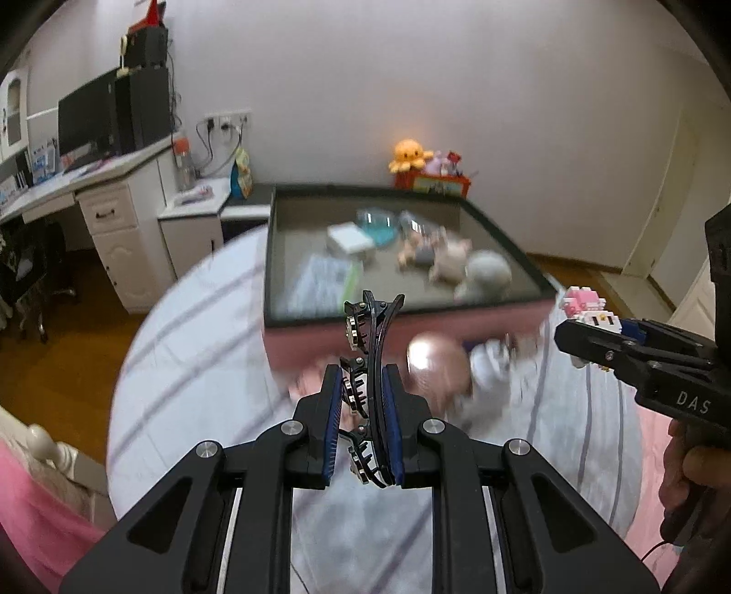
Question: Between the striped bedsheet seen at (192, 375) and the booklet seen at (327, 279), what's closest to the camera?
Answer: striped bedsheet

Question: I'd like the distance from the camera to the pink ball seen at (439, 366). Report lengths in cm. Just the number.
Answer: 17.6

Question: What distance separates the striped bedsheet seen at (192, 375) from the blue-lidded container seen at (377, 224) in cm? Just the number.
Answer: 27.0

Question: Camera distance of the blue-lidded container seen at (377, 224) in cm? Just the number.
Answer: 34.7

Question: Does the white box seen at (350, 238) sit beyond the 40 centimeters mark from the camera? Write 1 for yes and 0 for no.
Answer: 0

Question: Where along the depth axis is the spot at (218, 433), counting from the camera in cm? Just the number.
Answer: 16.3

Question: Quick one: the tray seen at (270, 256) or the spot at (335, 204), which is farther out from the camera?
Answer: spot at (335, 204)

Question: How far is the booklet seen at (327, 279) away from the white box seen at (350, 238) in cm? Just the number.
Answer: 9.0

